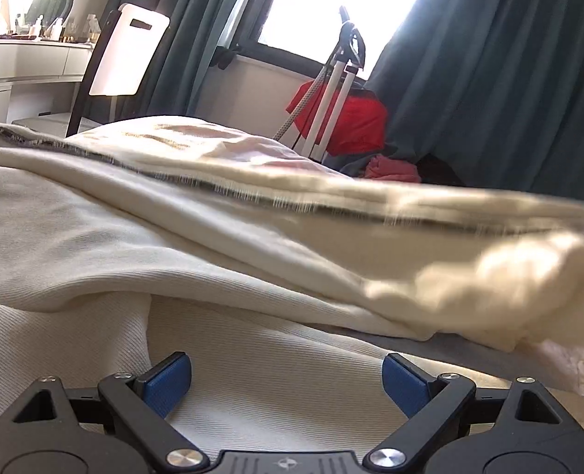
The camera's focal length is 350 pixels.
The scene depth at point <250, 2> is 1.65 m.
The scene depth at point <300, 29> is 1.69 m.
The scene depth at point <184, 144> is 0.47 m.
